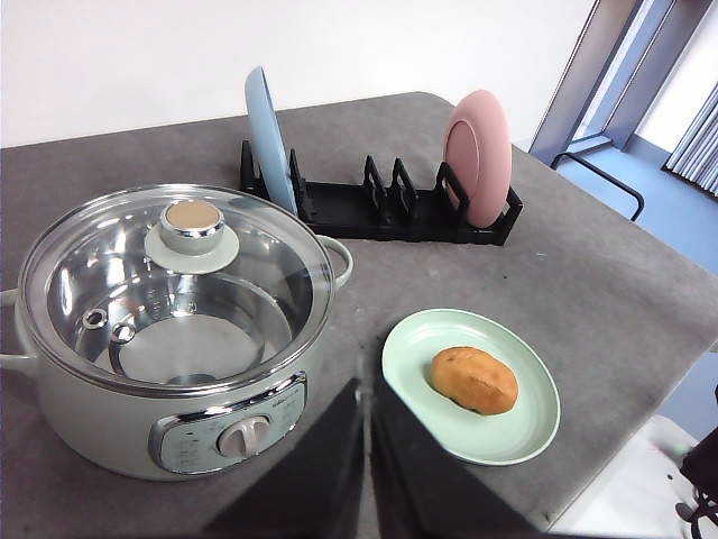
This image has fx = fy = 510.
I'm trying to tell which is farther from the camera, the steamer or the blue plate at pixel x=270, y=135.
The blue plate

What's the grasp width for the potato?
About 64 mm

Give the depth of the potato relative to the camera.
About 528 mm

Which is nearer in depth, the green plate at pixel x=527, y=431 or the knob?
The knob

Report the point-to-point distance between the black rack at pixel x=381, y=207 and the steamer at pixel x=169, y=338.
About 352 mm

